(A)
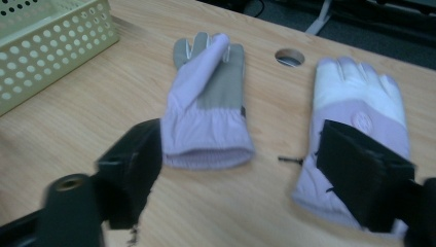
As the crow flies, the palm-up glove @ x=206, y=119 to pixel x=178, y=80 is 0.08 m.
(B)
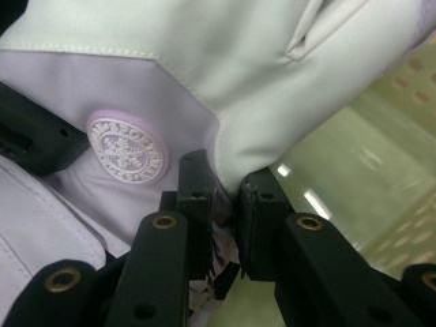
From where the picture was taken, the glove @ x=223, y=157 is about 0.09 m away.
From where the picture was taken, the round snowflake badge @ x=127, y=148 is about 0.08 m away.
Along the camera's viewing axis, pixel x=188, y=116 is 0.09 m out.
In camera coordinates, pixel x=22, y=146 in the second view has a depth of 0.08 m.
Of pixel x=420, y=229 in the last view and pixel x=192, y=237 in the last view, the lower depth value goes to pixel x=192, y=237 in the last view.
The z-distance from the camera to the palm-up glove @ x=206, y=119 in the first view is 0.26 m.
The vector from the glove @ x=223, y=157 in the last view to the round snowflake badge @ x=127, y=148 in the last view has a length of 0.03 m.
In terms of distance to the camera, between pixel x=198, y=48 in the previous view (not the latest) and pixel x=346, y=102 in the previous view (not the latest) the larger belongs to pixel x=198, y=48 in the previous view (not the latest).
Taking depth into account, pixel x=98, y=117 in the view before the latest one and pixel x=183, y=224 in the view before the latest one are 0.19 m apart.
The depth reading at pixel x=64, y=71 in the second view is 0.08 m.
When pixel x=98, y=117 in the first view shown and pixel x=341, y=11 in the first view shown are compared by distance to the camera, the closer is pixel x=98, y=117 in the first view shown.
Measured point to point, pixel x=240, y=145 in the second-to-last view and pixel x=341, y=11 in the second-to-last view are 1.76 m apart.
